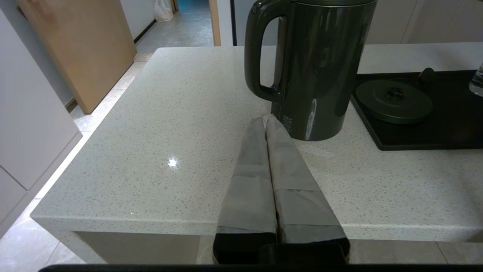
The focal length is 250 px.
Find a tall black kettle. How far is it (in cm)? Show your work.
Position in the image: (321, 68)
Edge pixels: (245, 45), (356, 74)
Span in pixels = sqrt((356 - 245)**2 + (74 - 45)**2) = 115 px
True span ~ 17.6 cm
Depth = focal length * true span / span in pixels = 250 * 17.6 / 115 = 38.3 cm
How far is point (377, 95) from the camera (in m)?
0.514
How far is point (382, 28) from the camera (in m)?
1.842
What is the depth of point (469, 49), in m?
0.715
